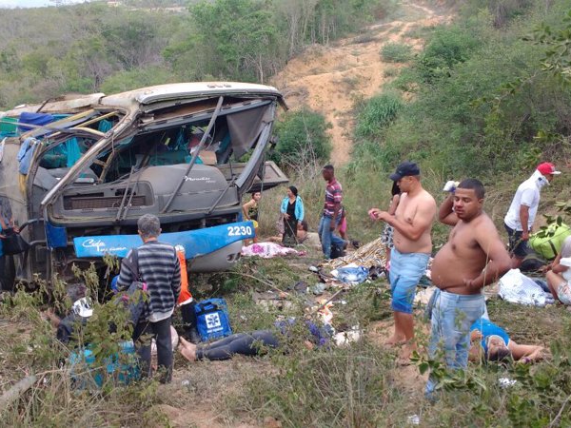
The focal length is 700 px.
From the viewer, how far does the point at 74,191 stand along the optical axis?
697cm

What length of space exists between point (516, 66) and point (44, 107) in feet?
27.9

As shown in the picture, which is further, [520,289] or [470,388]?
[520,289]

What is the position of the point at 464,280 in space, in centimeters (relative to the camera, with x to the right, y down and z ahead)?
(111, 41, 435)

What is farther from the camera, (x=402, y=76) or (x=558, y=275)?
(x=402, y=76)

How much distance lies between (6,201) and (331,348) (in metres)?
4.36

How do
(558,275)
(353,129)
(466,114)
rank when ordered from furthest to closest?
(353,129), (466,114), (558,275)

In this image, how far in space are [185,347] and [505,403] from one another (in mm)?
3046

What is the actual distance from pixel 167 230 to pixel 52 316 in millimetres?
2163

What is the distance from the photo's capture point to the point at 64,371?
418 cm

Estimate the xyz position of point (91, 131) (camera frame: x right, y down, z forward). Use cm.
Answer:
(-202, -86, 735)

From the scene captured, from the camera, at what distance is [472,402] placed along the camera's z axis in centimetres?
336

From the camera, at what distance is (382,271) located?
8.65 m

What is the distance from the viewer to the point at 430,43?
2093cm

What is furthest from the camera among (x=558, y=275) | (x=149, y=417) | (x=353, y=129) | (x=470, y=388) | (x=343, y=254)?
(x=353, y=129)

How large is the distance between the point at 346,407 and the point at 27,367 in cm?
198

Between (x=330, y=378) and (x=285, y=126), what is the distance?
743 inches

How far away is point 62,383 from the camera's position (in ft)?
13.8

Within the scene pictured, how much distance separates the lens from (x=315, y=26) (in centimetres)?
3175

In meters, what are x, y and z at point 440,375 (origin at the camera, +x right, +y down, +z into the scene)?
(0.67, 0.70, 3.07)

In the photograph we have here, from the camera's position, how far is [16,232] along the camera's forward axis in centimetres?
703

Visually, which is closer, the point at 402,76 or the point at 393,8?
the point at 402,76

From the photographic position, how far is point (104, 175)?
7599 mm
